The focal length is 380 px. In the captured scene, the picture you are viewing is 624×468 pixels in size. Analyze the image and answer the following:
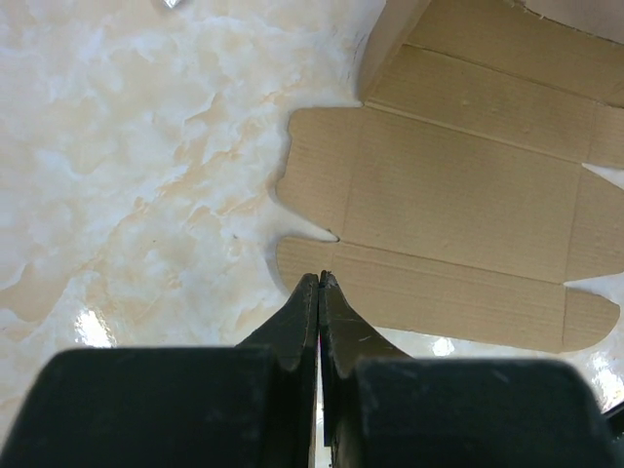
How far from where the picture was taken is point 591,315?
279 millimetres

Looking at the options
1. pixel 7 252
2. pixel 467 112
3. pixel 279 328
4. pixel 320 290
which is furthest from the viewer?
pixel 467 112

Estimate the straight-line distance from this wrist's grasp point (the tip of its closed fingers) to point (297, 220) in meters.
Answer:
0.099

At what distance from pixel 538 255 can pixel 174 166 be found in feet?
0.840

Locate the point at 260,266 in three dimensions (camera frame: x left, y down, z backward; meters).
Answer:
(0.035, 0.020, -0.239)

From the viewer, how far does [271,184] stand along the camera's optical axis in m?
0.241

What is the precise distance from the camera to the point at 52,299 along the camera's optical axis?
0.218 meters

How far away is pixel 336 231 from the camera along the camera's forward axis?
0.806 ft

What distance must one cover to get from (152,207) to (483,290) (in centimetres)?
22.4

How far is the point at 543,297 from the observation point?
0.893 ft

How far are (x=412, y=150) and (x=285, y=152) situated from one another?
0.283 feet

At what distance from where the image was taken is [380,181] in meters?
0.252

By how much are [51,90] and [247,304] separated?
17.0 cm

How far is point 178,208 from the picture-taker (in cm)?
23.1

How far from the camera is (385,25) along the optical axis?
216 millimetres

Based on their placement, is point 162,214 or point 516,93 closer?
point 162,214

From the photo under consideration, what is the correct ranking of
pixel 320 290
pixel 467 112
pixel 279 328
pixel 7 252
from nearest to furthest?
pixel 279 328
pixel 320 290
pixel 7 252
pixel 467 112

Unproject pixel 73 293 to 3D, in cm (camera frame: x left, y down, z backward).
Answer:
(14.2, 3.5, -22.0)

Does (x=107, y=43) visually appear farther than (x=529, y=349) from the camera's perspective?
No

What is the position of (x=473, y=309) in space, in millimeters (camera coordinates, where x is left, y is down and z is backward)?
(-108, 52, -262)

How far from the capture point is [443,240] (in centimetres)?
25.9

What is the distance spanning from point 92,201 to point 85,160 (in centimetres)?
2.4

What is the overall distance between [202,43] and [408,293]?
0.678 feet

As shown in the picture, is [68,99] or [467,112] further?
[467,112]

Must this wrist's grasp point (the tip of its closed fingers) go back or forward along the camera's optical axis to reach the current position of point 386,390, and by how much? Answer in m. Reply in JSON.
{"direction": "back", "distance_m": 0.118}

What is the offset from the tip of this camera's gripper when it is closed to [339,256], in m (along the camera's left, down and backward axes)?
(-0.014, -0.005, -0.095)

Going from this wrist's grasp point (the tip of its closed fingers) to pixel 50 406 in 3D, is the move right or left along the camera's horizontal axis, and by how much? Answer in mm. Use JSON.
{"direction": "left", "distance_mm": 23}
